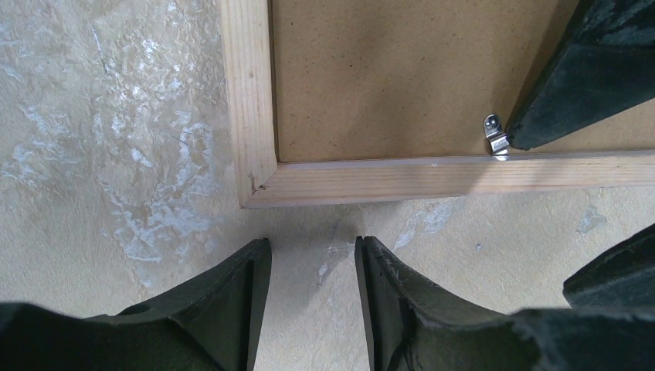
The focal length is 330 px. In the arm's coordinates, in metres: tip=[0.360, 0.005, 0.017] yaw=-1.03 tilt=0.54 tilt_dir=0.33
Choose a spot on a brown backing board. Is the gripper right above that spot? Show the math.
Brown backing board: at (396, 69)
Going straight down, the gripper lands at: (313, 238)
Error right in the image ~ 0.030 m
Error up in the image ~ 0.074 m
Image right, in the arm's axes = (cos(yaw), sin(yaw)) = (cos(-1.03), sin(-1.03)) = (0.515, -0.857)
Image up, in the arm's axes = (-sin(yaw), cos(yaw)) = (0.857, 0.515)
Move = error right * image right + error up * image up = 0.030 * (0.515, -0.857) + 0.074 * (0.857, 0.515) = (0.079, 0.012) m
New position = tip + move = (0.360, 0.005) + (0.079, 0.012) = (0.439, 0.017) m
Length of the move = sqrt(0.079**2 + 0.012**2) = 0.080 m
Lined up (within 0.02 m)? 0.080 >= 0.02, so no
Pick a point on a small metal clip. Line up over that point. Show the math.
Small metal clip: at (497, 137)
Going straight down, the gripper lands at: (313, 238)
Error right in the image ~ 0.076 m
Error up in the image ~ 0.047 m
Image right, in the arm's axes = (cos(yaw), sin(yaw)) = (cos(-1.03), sin(-1.03)) = (0.515, -0.857)
Image up, in the arm's axes = (-sin(yaw), cos(yaw)) = (0.857, 0.515)
Move = error right * image right + error up * image up = 0.076 * (0.515, -0.857) + 0.047 * (0.857, 0.515) = (0.079, -0.041) m
New position = tip + move = (0.360, 0.005) + (0.079, -0.041) = (0.439, -0.036) m
Length of the move = sqrt(0.079**2 + (-0.041)**2) = 0.089 m
Already lined up (within 0.02 m)? 0.089 >= 0.02, so no
